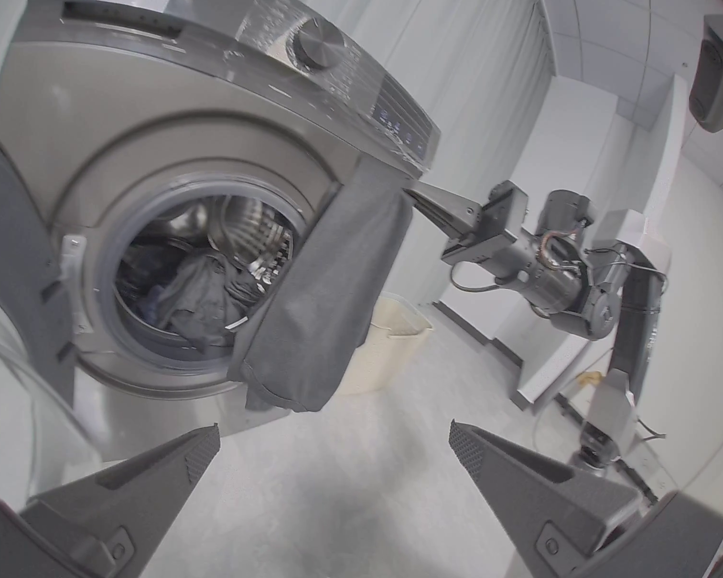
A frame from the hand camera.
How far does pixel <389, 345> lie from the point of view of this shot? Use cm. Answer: 85.8
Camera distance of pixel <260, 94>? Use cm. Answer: 20.2
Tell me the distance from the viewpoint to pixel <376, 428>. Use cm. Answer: 83.2
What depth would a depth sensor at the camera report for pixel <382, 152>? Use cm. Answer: 35.2
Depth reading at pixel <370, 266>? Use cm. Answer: 21.0
